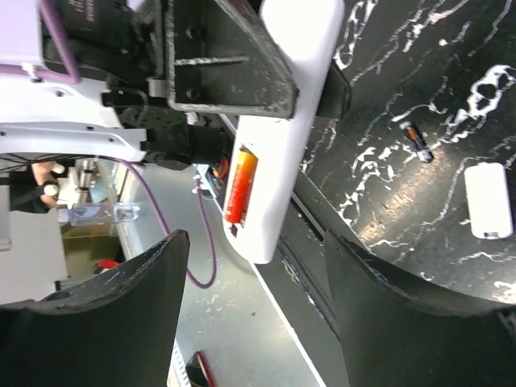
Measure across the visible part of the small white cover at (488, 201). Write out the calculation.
Actual size ~ 6.4 cm
Edges: (483, 162), (493, 238)
Size in pixels = sqrt((493 - 483)**2 + (238 - 162)**2) = 77 px
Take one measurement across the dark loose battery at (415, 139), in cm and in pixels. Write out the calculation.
Actual size ~ 4.6 cm
Edges: (404, 122), (429, 161)
Size in pixels = sqrt((429 - 404)**2 + (161 - 122)**2) = 46 px
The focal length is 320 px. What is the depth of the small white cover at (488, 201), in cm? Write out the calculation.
Distance = focal length * actual size / size in pixels = 320 * 6.4 / 77 = 26.6 cm
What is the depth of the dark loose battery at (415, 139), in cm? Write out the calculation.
Distance = focal length * actual size / size in pixels = 320 * 4.6 / 46 = 32.0 cm
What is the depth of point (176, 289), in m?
0.125
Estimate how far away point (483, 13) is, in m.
0.262
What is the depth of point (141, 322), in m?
0.089
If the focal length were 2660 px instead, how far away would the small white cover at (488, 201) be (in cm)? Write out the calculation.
Distance = focal length * actual size / size in pixels = 2660 * 6.4 / 77 = 221.1 cm
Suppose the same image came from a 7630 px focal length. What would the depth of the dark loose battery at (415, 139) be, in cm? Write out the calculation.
Distance = focal length * actual size / size in pixels = 7630 * 4.6 / 46 = 763.0 cm
